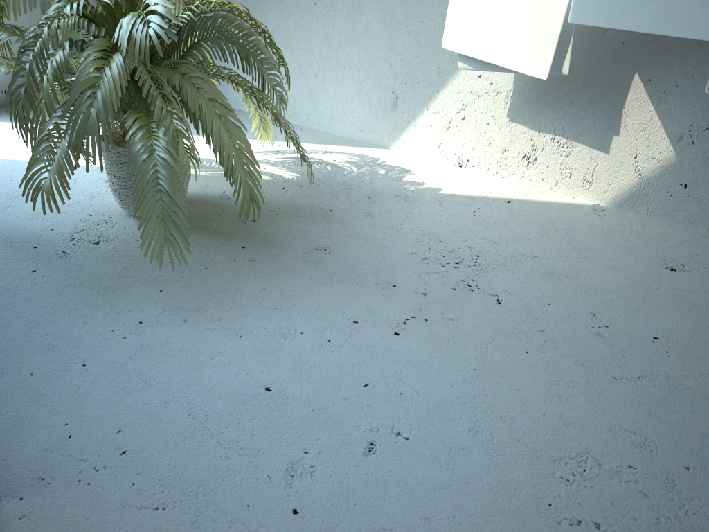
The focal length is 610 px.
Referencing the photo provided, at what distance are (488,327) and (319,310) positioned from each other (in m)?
0.47

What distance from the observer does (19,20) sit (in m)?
2.77

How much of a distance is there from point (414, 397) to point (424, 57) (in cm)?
156

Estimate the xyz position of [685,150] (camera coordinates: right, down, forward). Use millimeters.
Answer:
(1124, -392, 2087)

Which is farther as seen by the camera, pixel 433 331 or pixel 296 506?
pixel 433 331

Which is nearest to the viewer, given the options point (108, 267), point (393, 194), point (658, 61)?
point (108, 267)

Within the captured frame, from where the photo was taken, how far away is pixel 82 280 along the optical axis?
1.82m

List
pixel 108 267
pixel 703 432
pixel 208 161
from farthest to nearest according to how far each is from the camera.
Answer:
pixel 208 161 > pixel 108 267 > pixel 703 432

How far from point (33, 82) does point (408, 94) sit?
148 cm

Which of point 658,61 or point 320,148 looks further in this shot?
point 320,148

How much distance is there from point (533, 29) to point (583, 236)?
71 cm

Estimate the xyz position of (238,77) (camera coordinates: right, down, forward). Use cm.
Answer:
(-37, -60, 196)

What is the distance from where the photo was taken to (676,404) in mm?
1435

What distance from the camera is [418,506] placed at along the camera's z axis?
1.19 meters

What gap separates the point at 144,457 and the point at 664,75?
1.93 meters

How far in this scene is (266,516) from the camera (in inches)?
45.7

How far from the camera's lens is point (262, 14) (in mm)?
2837

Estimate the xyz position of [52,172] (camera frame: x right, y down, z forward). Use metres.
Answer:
(-0.79, -0.24, 1.60)

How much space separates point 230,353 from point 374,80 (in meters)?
1.55

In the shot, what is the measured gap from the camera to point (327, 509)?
118cm

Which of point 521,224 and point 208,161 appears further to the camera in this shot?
point 208,161

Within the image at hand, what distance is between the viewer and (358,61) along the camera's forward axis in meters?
2.66

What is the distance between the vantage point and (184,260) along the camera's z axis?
5.40ft
